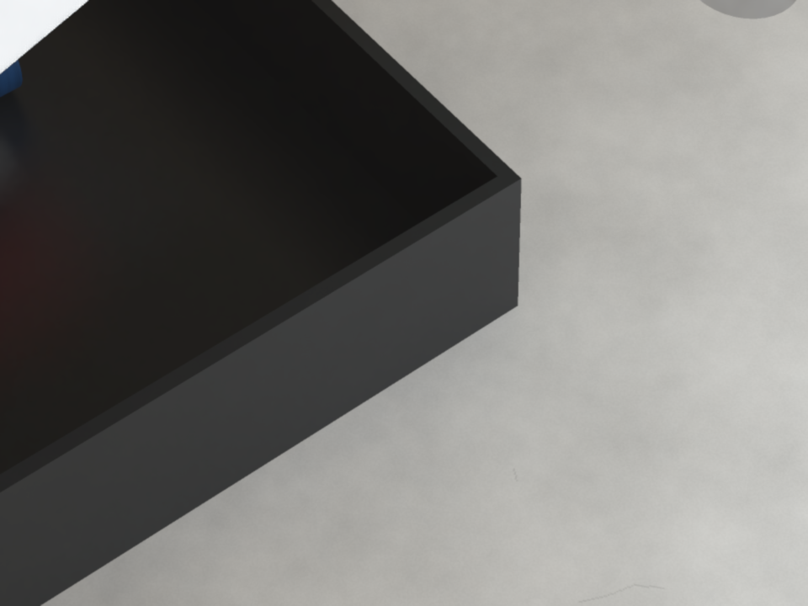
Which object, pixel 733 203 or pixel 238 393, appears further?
pixel 733 203

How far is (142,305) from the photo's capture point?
869mm

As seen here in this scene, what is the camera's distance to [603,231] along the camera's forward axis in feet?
2.921

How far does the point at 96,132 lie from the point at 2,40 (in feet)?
2.287

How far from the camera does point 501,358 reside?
2.799 feet

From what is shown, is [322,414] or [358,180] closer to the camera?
[322,414]

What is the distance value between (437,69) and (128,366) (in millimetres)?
196

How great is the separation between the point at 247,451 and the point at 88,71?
0.217 metres

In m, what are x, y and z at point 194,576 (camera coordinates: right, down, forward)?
(-0.075, 0.097, 0.797)

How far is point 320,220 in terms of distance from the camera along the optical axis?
0.893 metres

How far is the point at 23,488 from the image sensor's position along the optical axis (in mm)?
738

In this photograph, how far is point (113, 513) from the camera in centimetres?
78.2

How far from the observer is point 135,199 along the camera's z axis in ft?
2.960

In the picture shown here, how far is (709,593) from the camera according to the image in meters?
0.788

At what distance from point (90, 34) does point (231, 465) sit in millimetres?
240

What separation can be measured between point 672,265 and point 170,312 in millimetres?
197

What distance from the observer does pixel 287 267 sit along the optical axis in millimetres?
879

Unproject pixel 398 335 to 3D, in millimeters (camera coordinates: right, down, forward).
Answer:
(-2, 12, 826)

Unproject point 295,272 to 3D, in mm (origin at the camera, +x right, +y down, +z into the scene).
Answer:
(-43, -12, 877)

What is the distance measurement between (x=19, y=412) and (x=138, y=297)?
6.8 cm
